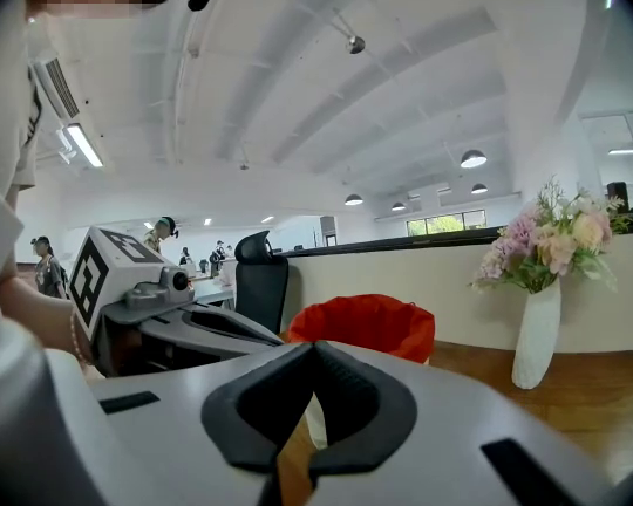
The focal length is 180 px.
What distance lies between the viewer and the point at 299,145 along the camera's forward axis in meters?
3.84

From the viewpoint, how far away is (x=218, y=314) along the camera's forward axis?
0.14 metres

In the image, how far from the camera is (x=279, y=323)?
0.78 m

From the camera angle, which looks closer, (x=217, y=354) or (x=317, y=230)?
(x=217, y=354)

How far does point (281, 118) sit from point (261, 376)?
4.00m

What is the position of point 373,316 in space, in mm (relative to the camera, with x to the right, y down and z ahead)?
(95, 107, 278)

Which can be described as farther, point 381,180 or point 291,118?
point 381,180

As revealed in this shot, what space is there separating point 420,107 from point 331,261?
3.90 metres

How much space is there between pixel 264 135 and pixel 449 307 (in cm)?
425.8

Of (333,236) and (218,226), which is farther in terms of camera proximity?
(333,236)

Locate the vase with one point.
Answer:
[538, 335]

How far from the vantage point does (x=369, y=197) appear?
19.801 feet

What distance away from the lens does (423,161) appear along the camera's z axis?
167.41 inches

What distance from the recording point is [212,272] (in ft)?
7.89

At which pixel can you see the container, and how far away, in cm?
[366, 323], 28.1 cm

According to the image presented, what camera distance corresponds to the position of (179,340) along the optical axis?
8.9 cm

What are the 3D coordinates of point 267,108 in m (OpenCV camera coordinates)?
(-0.873, -2.605, 2.606)

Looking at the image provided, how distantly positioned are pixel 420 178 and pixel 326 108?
397.6 cm

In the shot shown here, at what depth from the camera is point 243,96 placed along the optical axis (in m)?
2.19
